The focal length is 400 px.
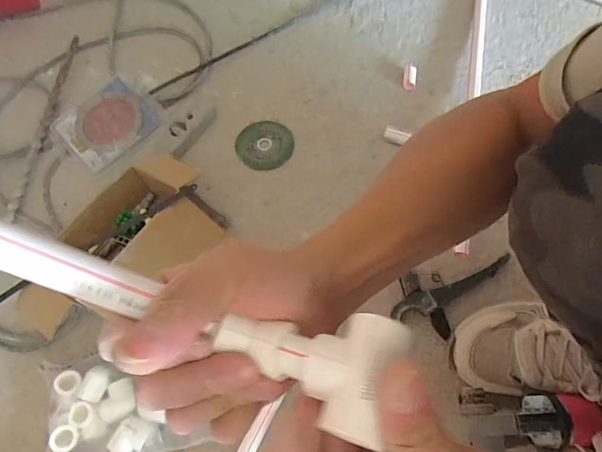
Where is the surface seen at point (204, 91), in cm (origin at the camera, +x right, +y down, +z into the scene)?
(-16.0, -22.4, 67.2)

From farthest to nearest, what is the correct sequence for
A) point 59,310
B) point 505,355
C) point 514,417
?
point 59,310 > point 505,355 > point 514,417

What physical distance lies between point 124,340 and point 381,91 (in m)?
0.640

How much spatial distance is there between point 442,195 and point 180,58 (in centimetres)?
63.3

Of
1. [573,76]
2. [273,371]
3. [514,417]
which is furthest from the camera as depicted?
[514,417]

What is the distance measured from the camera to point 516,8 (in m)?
0.804

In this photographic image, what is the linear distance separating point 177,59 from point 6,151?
12.69 inches

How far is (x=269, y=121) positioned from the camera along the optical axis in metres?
0.672

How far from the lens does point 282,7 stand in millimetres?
795

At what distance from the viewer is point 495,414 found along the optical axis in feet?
1.386

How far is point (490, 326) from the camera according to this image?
1.654ft

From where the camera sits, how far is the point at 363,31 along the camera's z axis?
0.758 m

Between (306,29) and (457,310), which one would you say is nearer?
(457,310)

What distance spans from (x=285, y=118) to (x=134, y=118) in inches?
9.59

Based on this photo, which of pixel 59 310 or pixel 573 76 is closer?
pixel 573 76

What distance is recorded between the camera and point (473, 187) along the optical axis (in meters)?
0.287

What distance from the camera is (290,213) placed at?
2.040 feet

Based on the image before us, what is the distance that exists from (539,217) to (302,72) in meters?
0.601

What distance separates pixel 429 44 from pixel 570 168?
0.695 metres

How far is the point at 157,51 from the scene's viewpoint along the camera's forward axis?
0.749 meters

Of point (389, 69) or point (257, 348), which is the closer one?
point (257, 348)

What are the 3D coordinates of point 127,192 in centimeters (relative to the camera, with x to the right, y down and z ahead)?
(-24.5, -4.7, 56.9)

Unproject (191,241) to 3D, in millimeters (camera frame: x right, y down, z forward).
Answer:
(-146, 20, 540)
